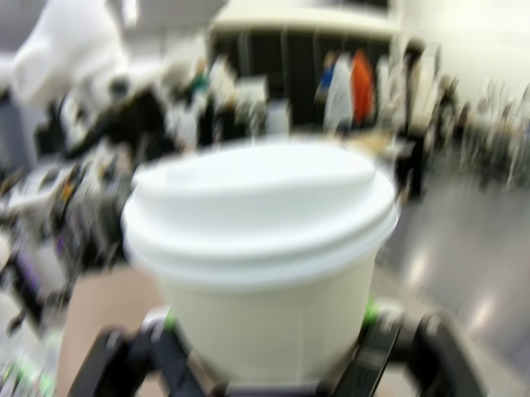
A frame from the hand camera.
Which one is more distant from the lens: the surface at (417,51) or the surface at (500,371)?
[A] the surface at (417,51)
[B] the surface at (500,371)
A
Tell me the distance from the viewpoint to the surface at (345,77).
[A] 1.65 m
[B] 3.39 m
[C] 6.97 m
B
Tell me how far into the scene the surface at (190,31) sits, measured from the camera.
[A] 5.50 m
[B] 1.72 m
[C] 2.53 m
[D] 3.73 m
A
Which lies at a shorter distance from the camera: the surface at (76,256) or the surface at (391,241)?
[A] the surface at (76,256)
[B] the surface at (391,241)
A
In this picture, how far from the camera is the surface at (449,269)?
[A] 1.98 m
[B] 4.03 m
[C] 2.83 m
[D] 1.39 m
A
